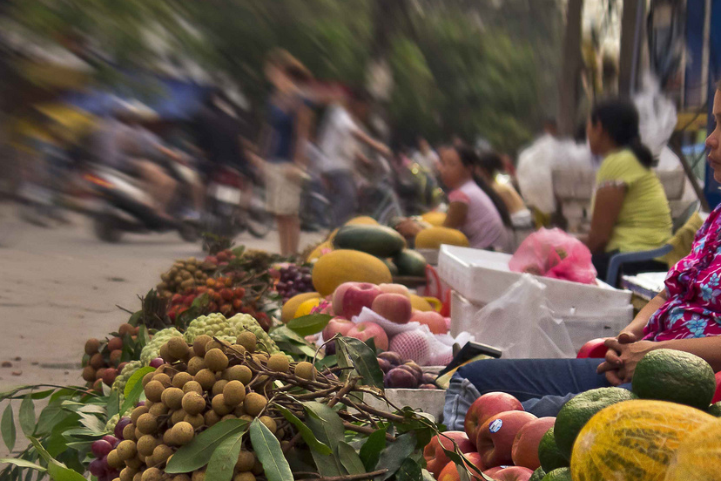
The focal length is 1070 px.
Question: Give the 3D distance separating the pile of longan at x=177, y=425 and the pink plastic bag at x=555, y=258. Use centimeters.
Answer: about 213 centimeters

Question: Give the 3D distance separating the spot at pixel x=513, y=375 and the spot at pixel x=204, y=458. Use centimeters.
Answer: about 116 centimeters

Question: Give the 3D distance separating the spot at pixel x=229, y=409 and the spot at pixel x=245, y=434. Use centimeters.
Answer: about 4 centimeters

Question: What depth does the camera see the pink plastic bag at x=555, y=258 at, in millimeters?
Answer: about 3208 millimeters

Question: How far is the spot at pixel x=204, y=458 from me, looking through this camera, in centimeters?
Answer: about 130 centimeters

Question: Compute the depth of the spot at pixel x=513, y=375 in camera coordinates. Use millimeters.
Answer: about 2318 millimeters

